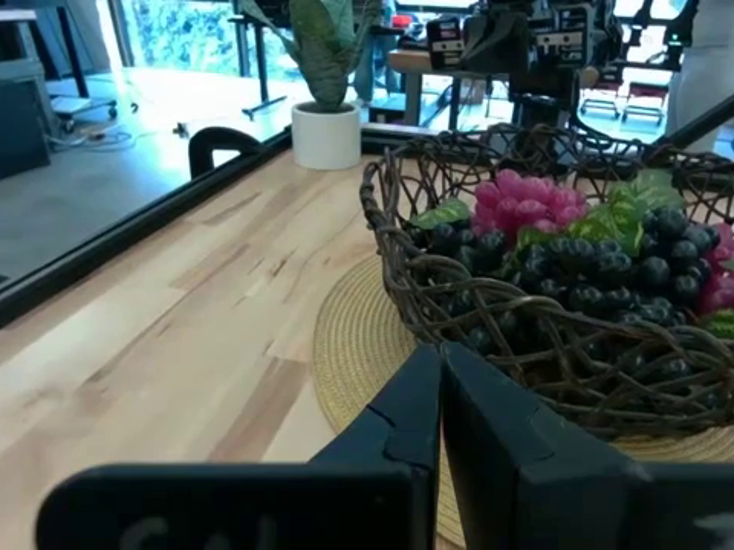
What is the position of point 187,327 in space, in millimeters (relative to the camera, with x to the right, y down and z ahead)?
(-130, 39, 367)

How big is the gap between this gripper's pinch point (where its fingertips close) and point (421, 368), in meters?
0.020

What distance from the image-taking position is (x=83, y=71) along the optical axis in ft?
14.382

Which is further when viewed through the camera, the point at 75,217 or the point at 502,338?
the point at 75,217

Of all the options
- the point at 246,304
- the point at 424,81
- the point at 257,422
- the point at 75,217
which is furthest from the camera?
the point at 75,217

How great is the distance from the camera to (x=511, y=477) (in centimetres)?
6.1

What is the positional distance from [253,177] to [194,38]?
502.7cm

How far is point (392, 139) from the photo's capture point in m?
0.755

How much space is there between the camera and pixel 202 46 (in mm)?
4941

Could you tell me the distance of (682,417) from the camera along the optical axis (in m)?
0.197

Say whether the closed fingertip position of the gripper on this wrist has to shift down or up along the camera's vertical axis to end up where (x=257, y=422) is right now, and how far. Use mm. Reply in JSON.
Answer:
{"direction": "down", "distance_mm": 65}

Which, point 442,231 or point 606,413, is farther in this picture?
point 442,231

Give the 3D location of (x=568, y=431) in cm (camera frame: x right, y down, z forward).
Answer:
(2.7, 2.1, 6.5)

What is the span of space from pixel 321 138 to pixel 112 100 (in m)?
4.527

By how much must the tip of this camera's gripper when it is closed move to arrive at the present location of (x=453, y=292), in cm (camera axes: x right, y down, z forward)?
(2.5, -1.2, 12.0)

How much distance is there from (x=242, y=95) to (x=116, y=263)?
16.228 feet

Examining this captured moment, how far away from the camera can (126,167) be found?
3.305m

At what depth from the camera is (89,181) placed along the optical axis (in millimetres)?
3091

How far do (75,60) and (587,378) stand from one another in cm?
506.5

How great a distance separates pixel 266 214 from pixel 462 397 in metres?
0.486

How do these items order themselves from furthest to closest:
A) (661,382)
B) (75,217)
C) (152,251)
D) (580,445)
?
(75,217) → (152,251) → (661,382) → (580,445)

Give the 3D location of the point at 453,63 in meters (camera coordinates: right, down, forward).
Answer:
(0.096, -0.234, 0.545)

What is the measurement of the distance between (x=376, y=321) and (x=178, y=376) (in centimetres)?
14.1

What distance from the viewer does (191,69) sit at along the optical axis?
504.5cm

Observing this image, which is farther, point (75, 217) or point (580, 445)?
point (75, 217)

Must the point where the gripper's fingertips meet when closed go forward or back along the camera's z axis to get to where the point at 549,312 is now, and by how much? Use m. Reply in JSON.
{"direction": "forward", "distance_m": 0.091}

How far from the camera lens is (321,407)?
0.978ft
